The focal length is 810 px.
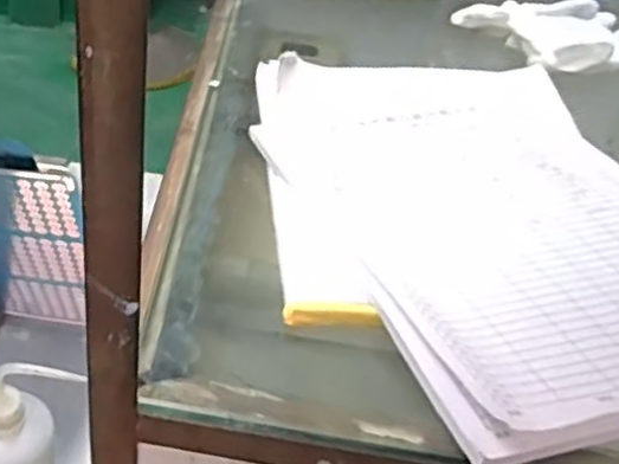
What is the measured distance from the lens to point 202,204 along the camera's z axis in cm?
53.7

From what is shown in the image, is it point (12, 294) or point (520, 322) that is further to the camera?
point (12, 294)

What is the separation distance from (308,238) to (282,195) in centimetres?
4.1

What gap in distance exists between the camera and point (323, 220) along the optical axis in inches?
21.01

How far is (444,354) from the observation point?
0.429 meters

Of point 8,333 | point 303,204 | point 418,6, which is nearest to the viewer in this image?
point 303,204

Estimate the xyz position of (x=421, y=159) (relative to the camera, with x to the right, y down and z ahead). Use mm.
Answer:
(72, -49, 596)

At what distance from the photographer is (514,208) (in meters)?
0.561

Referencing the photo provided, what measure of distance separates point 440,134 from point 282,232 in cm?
15.8

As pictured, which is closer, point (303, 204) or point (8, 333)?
point (303, 204)

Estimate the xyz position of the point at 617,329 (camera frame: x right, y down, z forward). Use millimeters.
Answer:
(153, 52, 472)

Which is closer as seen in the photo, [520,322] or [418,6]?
[520,322]

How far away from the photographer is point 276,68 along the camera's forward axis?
2.161 ft

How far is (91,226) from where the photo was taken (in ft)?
1.080

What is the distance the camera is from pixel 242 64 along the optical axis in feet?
2.326

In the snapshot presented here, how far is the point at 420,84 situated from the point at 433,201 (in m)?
0.135

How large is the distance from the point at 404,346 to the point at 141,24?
0.780 feet

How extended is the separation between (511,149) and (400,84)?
0.323 ft

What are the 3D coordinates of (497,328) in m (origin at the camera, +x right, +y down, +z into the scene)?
(0.093, 0.051, 0.456)

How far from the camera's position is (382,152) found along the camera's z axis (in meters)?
0.596

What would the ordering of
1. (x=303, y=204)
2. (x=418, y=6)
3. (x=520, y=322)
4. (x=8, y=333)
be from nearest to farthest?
(x=520, y=322), (x=303, y=204), (x=8, y=333), (x=418, y=6)

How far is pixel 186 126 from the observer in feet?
2.044

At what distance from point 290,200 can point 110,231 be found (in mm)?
222
